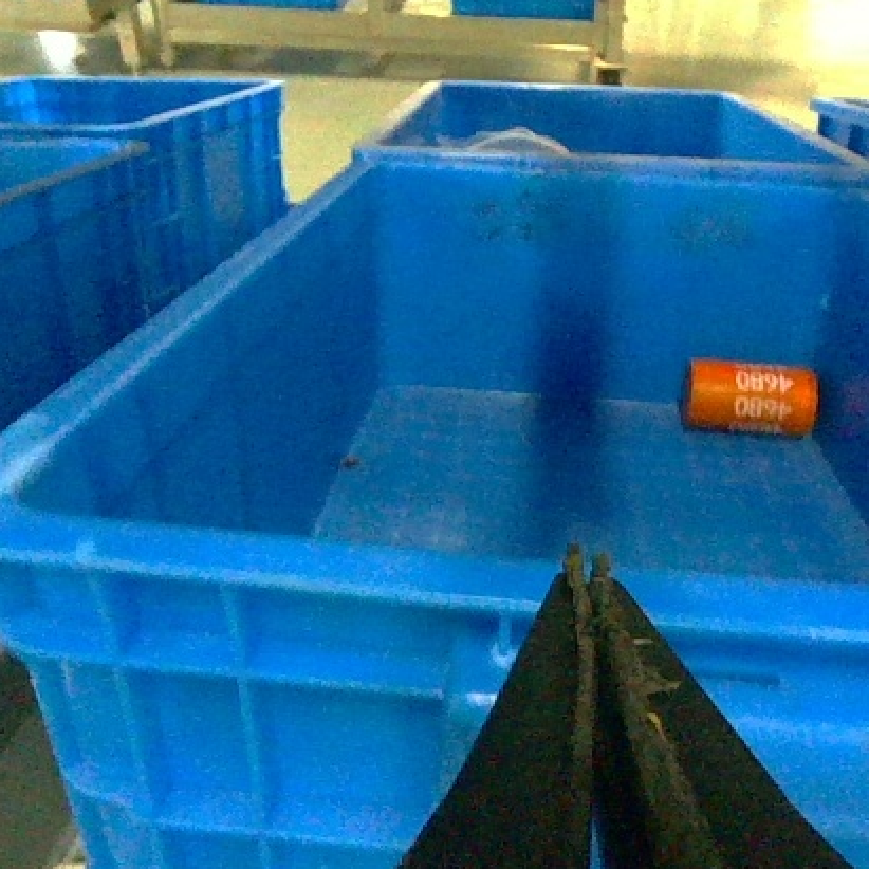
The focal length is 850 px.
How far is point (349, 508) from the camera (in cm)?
46.8
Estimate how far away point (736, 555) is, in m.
0.44
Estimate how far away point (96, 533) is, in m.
0.17
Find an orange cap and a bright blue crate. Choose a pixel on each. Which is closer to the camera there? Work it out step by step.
Orange cap: at (730, 394), depth ~ 53.2 cm
Bright blue crate: at (457, 113), depth ~ 94.1 cm
Comparison: 53.2 < 94.1
Answer: orange cap
